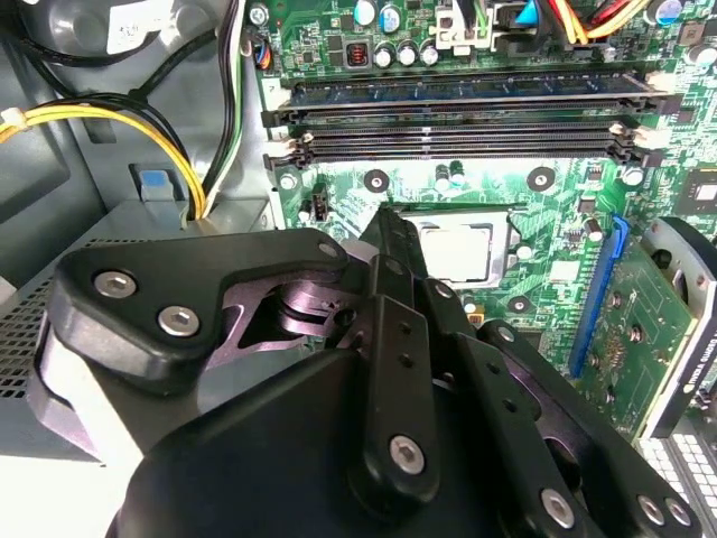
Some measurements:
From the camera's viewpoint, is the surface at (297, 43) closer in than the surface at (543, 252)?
yes
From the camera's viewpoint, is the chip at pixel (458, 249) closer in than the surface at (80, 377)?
no
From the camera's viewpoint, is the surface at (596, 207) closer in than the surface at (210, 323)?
no
